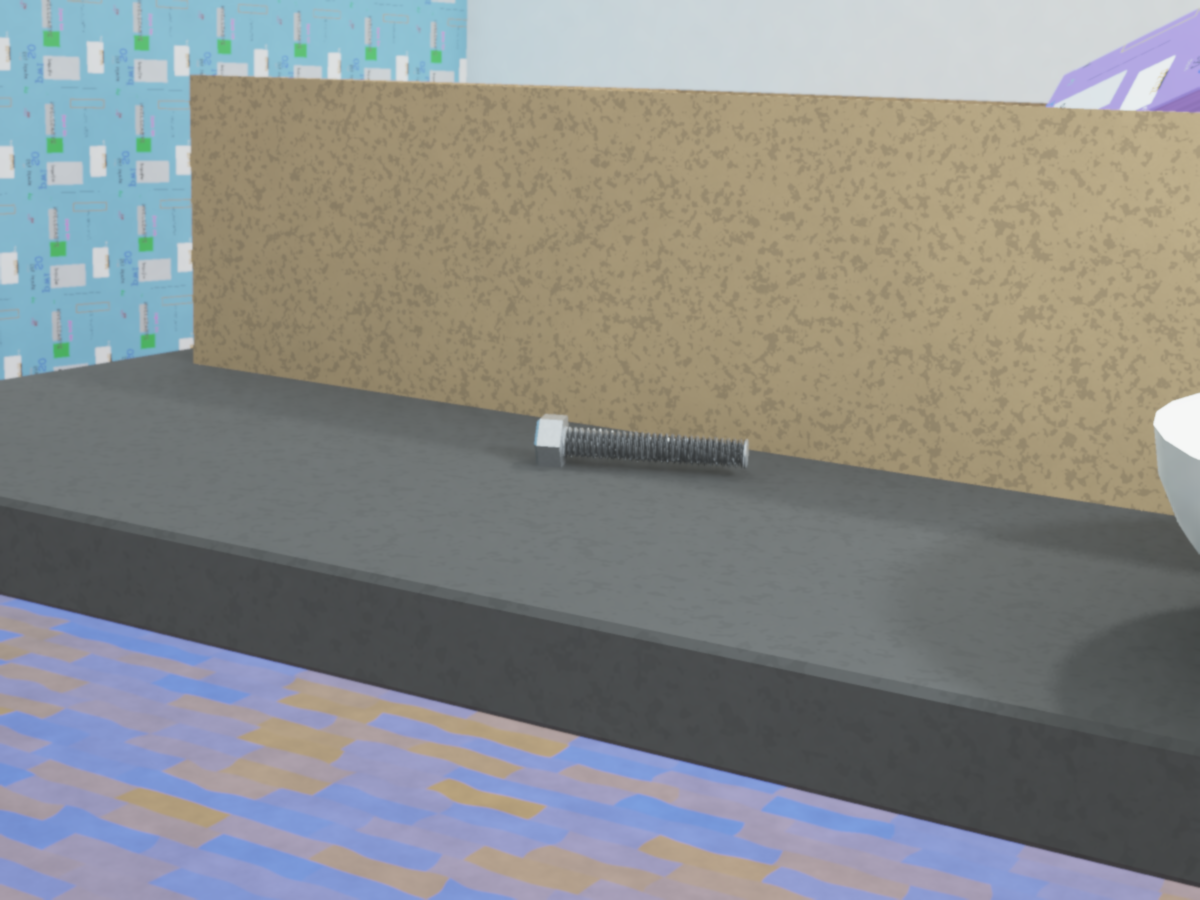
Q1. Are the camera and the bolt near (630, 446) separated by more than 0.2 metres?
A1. yes

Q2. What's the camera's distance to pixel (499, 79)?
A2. about 4.46 metres

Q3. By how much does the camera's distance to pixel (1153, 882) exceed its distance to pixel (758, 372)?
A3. about 1.40 metres

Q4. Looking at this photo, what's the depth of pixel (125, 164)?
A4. about 3.81 metres

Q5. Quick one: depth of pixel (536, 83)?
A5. about 4.38 metres

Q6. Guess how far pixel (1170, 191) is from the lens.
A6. about 0.51 metres

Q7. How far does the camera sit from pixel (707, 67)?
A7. about 4.01 metres

